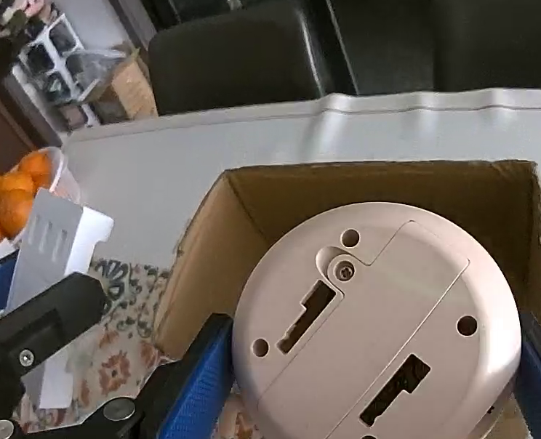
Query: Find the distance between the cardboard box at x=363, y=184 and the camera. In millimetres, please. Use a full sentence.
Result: The distance from the camera to the cardboard box at x=363, y=184 is 307mm.
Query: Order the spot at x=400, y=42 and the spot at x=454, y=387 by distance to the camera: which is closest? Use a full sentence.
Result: Comparing the spot at x=400, y=42 with the spot at x=454, y=387, the nearer to the camera is the spot at x=454, y=387.
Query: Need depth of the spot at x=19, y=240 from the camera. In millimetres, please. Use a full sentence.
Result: The camera sees the spot at x=19, y=240 at a depth of 609mm.
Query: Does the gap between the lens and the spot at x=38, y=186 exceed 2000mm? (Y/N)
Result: N.
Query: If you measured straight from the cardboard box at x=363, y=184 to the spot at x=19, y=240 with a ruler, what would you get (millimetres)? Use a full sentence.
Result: Measured in 3D, the distance from the cardboard box at x=363, y=184 to the spot at x=19, y=240 is 547mm.
